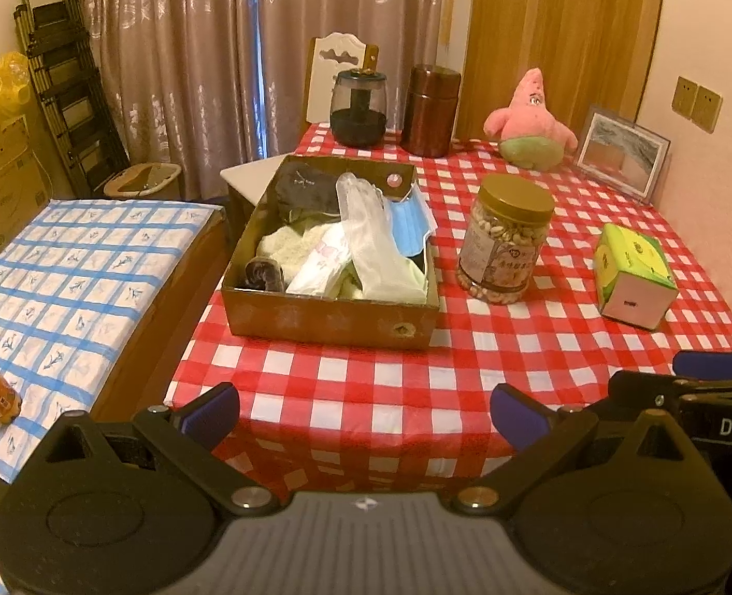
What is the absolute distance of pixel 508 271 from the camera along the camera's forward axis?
0.429 metres

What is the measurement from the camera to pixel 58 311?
29.37 inches

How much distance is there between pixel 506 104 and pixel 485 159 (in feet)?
0.608

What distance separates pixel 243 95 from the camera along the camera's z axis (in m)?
1.584

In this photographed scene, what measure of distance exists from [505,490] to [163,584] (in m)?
0.058

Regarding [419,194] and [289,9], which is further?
[289,9]

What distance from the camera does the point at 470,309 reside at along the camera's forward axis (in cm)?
45.3

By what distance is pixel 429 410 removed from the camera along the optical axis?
343 millimetres

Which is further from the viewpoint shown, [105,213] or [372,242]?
[105,213]

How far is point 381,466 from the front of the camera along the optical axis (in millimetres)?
341

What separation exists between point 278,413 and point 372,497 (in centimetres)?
29.0

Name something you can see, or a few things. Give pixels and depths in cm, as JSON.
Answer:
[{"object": "red-and-white checked cloth", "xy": [355, 379], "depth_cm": 36.7}]

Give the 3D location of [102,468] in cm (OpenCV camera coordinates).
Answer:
(-5.3, 3.4, 5.8)

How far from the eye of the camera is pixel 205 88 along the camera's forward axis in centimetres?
159.0

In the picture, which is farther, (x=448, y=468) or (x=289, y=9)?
(x=289, y=9)

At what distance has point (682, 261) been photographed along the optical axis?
1.845 feet

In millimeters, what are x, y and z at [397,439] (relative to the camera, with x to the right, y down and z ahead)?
(28, 124, 323)

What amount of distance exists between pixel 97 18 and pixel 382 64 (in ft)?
5.302
